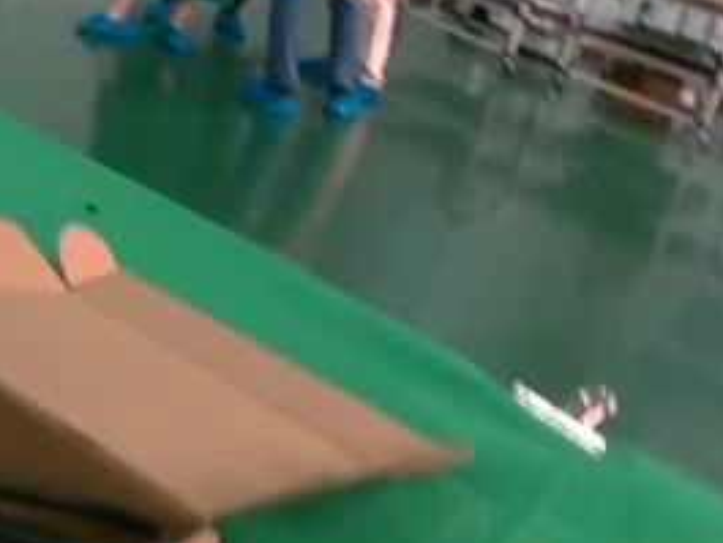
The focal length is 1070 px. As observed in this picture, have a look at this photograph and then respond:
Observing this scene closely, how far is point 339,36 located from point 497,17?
1876mm

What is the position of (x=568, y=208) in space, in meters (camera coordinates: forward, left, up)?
(3.483, -0.684, 0.207)

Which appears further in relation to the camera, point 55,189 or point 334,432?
point 55,189

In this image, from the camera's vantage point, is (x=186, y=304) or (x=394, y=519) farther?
(x=186, y=304)

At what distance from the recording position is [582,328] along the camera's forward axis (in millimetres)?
2634

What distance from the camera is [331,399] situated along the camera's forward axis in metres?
0.610

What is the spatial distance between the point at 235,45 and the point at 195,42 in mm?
186

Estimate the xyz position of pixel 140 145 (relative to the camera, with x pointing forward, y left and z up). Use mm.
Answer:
(3049, 617, 355)

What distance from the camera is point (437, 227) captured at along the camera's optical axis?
3.042m

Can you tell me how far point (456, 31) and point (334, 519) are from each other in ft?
17.169

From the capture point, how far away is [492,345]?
244.1 cm

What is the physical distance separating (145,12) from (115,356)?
384.8 cm

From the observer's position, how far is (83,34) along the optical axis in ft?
13.019

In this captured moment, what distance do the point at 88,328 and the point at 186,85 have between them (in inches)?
125.51

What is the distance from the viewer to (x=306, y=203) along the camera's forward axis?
295.8 centimetres

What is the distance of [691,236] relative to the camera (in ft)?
11.549

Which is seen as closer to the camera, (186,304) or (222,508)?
(222,508)

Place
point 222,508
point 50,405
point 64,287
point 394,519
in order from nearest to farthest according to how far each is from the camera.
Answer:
point 222,508
point 50,405
point 394,519
point 64,287

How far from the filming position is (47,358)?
0.531 meters

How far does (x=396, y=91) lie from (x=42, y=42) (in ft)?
4.465

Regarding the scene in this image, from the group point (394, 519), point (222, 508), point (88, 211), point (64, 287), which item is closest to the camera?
point (222, 508)

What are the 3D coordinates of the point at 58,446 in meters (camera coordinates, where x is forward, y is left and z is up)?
(0.437, 0.120, -0.069)

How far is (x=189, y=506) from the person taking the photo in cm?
41.3
